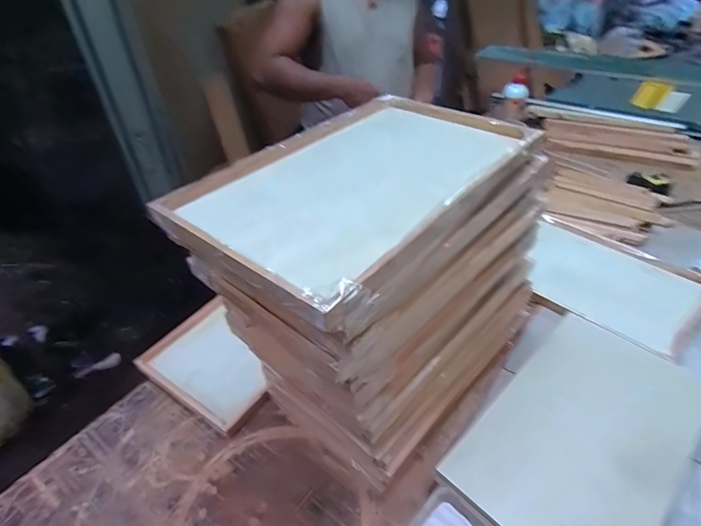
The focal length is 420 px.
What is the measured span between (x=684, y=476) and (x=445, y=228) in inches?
17.88

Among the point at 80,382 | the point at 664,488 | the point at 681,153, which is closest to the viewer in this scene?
the point at 664,488

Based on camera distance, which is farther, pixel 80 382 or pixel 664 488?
pixel 80 382

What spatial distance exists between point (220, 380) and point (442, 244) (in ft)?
1.640

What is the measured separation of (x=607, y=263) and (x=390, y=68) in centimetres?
80.8

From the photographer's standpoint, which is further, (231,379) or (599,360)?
(231,379)

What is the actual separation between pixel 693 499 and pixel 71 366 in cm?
250.5

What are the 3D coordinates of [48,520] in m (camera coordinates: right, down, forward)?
(-0.407, 0.346, 0.570)

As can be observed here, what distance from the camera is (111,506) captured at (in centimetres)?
58.5

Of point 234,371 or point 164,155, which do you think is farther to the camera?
point 164,155

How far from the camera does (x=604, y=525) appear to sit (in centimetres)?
48.7

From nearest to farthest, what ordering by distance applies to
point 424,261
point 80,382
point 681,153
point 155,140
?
point 424,261 → point 681,153 → point 155,140 → point 80,382

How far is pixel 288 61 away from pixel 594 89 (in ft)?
4.204

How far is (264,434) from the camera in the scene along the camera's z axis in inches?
25.72

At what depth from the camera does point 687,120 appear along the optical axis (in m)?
1.390

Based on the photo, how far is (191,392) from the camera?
716 mm

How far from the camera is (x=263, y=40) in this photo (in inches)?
43.53

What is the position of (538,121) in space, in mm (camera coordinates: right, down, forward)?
(625, -471, 1406)

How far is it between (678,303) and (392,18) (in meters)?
1.001

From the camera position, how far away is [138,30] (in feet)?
4.321

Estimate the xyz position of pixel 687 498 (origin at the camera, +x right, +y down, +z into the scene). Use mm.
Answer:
(435, 303, 546)

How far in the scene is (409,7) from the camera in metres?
1.228

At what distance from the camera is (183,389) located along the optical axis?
712 mm
